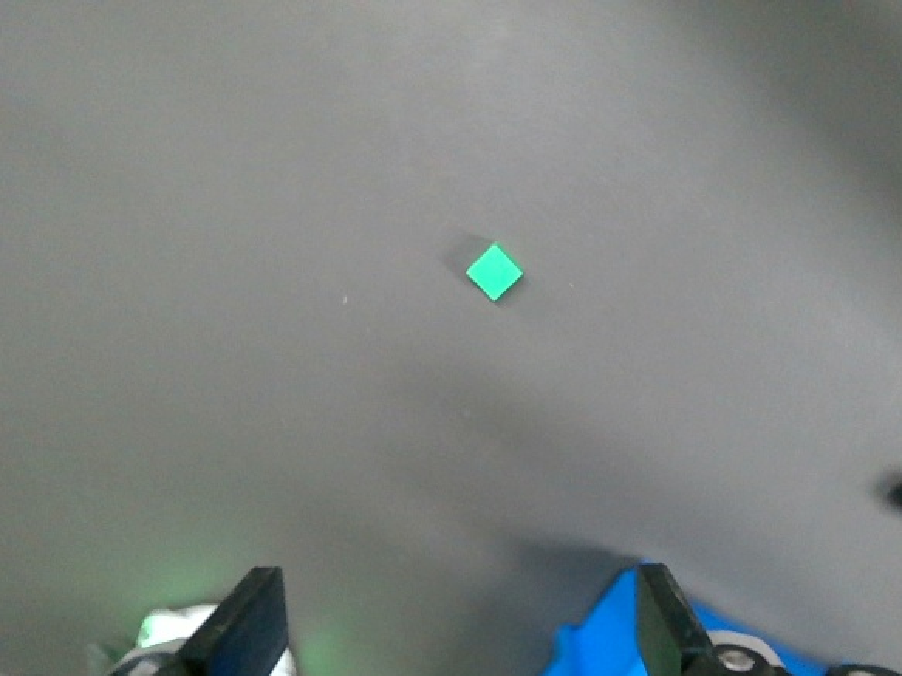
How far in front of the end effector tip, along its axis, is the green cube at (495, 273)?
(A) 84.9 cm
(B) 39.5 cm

(B) 39.5 cm

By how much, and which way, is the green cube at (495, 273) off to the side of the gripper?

right 0.6 cm

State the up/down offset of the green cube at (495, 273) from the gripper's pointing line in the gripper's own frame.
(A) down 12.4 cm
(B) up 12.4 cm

(B) up 12.4 cm

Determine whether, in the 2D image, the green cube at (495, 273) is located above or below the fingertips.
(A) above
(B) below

(A) above

